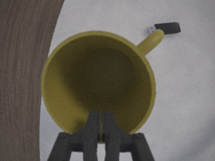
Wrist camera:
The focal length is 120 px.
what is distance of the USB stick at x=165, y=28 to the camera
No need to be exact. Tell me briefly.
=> Measured from the camera, the USB stick at x=165, y=28 is 16 centimetres away.
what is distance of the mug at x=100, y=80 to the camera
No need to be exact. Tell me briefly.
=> Measured from the camera, the mug at x=100, y=80 is 19 centimetres away.
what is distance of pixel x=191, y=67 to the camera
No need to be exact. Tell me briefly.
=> Measured from the camera, pixel x=191, y=67 is 17 centimetres away.
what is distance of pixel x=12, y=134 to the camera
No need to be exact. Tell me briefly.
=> Measured from the camera, pixel x=12, y=134 is 115 centimetres away.
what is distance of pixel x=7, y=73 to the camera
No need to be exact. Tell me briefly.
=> Measured from the camera, pixel x=7, y=73 is 99 centimetres away.
